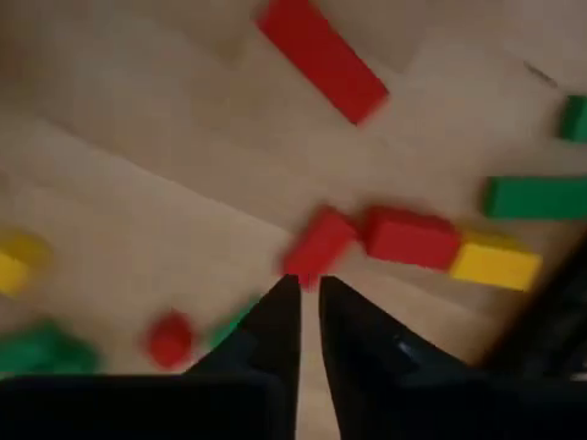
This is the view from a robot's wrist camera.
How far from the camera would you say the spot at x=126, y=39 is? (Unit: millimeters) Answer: 234
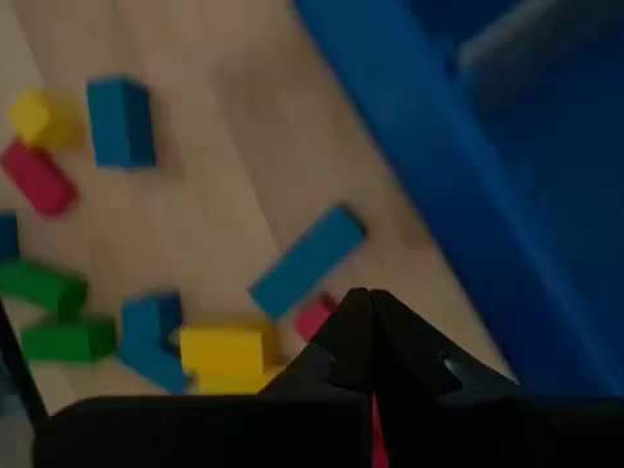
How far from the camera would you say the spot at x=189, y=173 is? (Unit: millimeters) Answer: 315
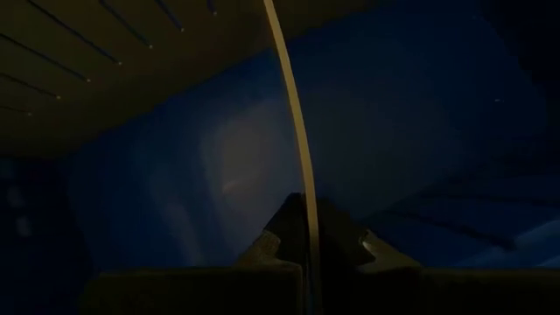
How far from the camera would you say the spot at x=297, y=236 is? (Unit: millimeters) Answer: 72
